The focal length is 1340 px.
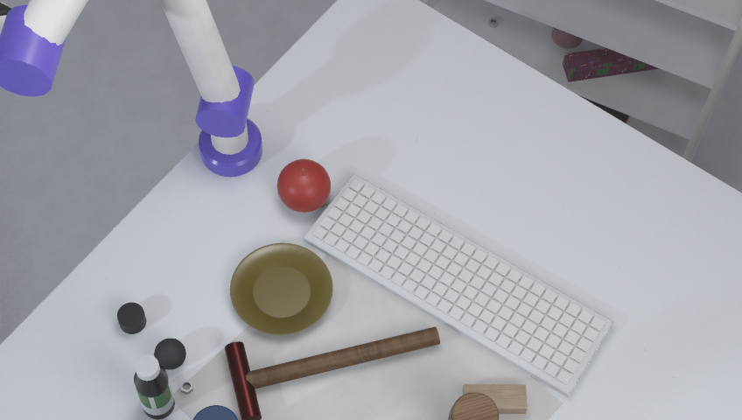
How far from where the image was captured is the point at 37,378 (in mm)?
1805

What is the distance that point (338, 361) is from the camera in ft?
5.91

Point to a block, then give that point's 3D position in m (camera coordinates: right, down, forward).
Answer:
(502, 396), at (0.176, 0.250, 1.786)

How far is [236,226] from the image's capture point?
1.93 m

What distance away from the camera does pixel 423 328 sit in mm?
1854

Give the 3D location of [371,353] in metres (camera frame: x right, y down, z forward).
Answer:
(0.001, 0.194, 1.808)

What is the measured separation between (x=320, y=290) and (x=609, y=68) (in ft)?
3.64

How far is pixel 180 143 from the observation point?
10.168ft

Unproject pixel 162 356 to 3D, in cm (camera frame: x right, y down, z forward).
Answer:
(-27.9, 19.6, 178.4)

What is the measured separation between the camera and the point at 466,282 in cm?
187.3

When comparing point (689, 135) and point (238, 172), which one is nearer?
point (238, 172)

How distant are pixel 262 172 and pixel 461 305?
1.192 ft

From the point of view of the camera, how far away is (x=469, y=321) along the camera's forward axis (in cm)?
184.3

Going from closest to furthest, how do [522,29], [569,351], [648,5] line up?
1. [569,351]
2. [648,5]
3. [522,29]

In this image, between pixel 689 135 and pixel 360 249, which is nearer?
pixel 360 249

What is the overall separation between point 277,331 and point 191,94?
143.9cm

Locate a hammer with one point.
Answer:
(313,365)

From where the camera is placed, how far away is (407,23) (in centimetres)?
211.9

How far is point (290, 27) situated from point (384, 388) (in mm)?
1633
